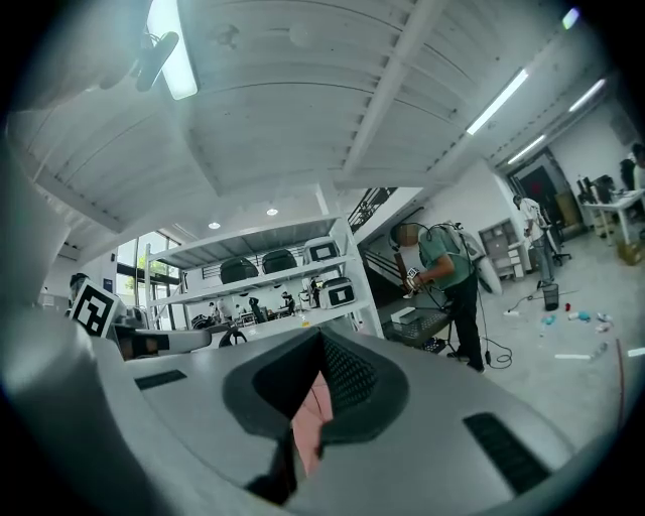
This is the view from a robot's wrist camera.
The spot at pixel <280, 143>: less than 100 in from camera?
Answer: Yep
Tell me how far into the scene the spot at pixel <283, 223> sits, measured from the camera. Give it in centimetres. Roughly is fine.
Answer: Around 130 cm
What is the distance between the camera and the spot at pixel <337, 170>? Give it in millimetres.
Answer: Around 2229 mm
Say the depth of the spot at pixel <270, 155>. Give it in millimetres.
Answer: Around 1657 mm
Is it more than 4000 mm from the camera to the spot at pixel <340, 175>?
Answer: Nope
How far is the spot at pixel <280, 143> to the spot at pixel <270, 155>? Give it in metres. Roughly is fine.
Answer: Around 0.21 m
